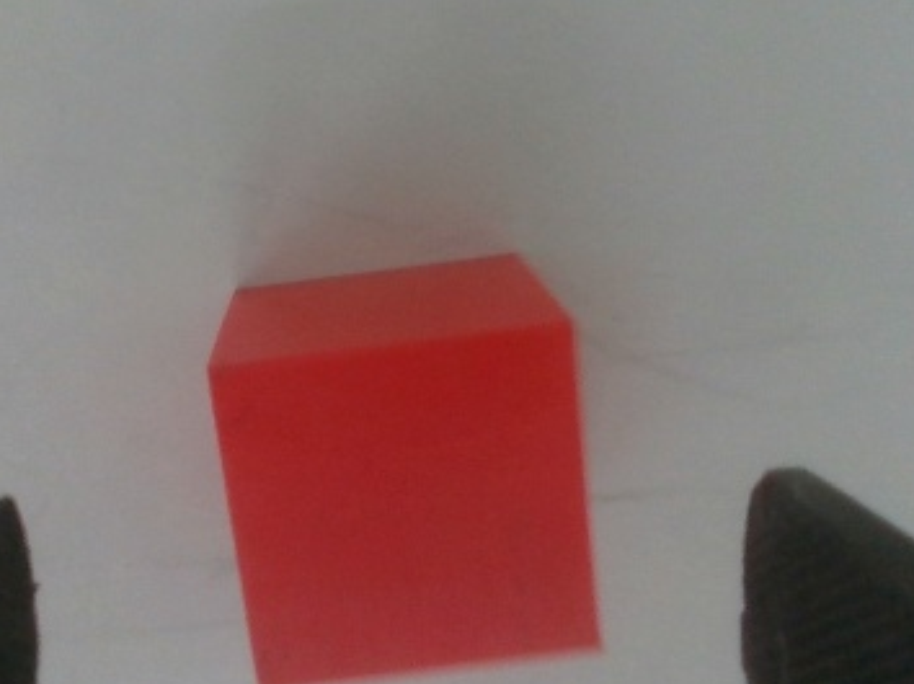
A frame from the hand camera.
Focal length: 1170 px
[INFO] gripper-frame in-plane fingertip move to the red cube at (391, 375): Left by 0.1 inches, then up by 0.4 inches
